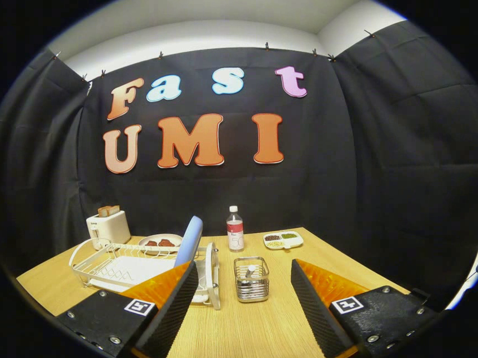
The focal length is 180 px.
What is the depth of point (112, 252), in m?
0.533
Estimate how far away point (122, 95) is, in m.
0.815
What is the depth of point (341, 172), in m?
0.850
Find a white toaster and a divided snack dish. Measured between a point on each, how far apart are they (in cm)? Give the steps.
White toaster: at (108, 226), depth: about 55.0 cm
Divided snack dish: at (283, 239), depth: about 65.8 cm
Gap across the image: about 67.9 cm
Depth gap = 65.8 - 55.0 = 10.8 cm
Distance = sqrt(gap across the image^2 + depth gap^2) = sqrt(67.9^2 + 10.8^2) = 68.8 cm
